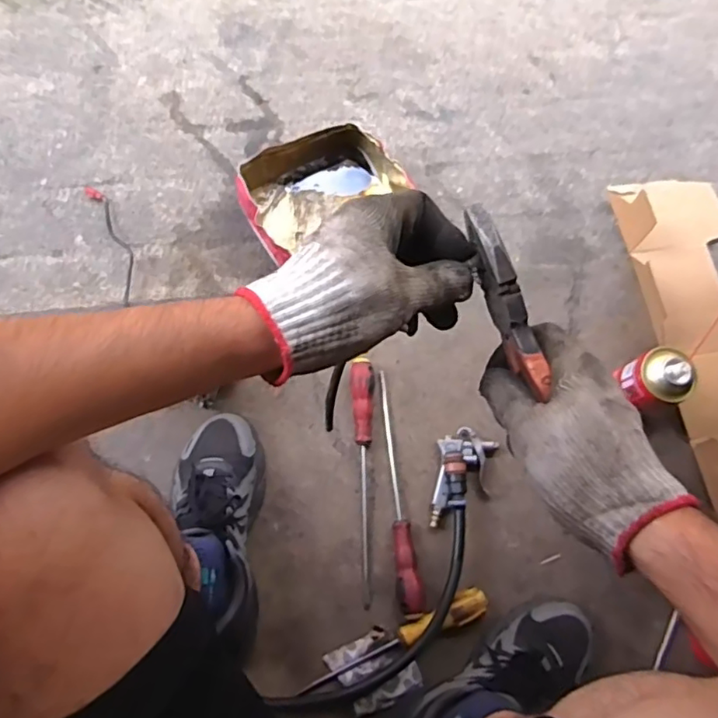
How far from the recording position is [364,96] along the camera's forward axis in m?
1.026

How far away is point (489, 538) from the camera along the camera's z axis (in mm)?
754

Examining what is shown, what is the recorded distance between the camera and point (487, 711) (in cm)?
56.3

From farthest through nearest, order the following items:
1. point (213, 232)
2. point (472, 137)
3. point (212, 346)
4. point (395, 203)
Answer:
point (472, 137) > point (213, 232) > point (395, 203) > point (212, 346)

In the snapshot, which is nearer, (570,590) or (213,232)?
(570,590)

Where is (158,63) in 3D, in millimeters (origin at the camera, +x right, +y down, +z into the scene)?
(-372, -549, 1075)

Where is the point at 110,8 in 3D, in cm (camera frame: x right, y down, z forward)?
(-50.9, -71.8, 118.7)

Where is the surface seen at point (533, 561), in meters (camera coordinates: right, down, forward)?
(0.223, 0.259, 0.741)

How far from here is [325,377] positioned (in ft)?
2.687

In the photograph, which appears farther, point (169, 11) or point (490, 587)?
point (169, 11)

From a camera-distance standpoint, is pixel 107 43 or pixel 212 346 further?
pixel 107 43

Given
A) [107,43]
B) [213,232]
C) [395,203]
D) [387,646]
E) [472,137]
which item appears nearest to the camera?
[395,203]

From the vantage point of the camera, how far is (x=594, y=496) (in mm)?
285

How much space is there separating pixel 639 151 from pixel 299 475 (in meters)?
0.792

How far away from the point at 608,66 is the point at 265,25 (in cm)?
65.9

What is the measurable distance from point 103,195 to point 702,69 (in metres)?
1.105

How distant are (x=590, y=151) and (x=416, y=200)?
79.5 cm

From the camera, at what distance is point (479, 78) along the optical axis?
1.053m

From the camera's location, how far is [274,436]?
77.4 cm

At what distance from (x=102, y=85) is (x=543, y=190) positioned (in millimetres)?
801

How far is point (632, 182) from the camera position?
96.4 centimetres

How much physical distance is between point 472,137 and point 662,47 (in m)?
0.472

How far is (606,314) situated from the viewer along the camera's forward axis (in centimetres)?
84.7
